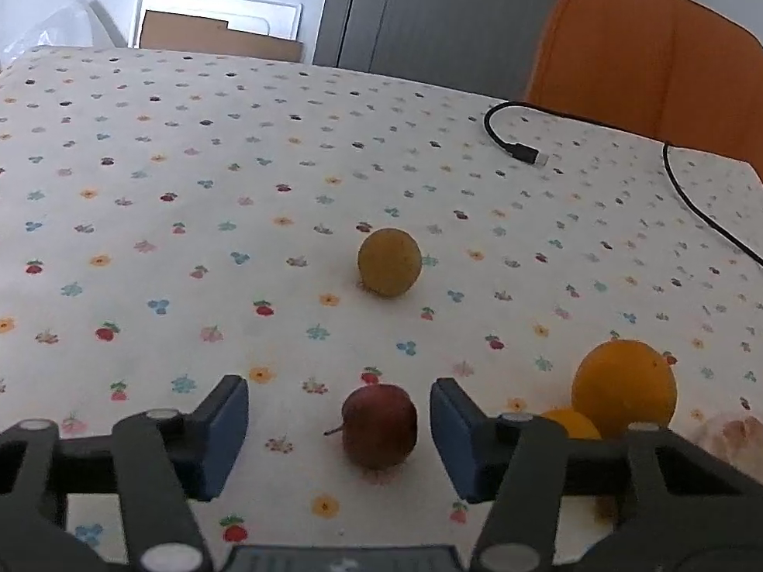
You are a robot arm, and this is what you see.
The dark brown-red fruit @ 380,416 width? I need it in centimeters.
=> 2.1 centimeters.
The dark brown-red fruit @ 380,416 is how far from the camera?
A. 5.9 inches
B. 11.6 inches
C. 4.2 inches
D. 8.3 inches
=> A
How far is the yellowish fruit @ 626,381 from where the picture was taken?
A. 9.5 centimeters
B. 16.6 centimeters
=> B
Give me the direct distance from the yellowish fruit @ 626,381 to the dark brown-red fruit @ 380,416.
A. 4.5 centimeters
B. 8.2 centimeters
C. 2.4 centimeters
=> B
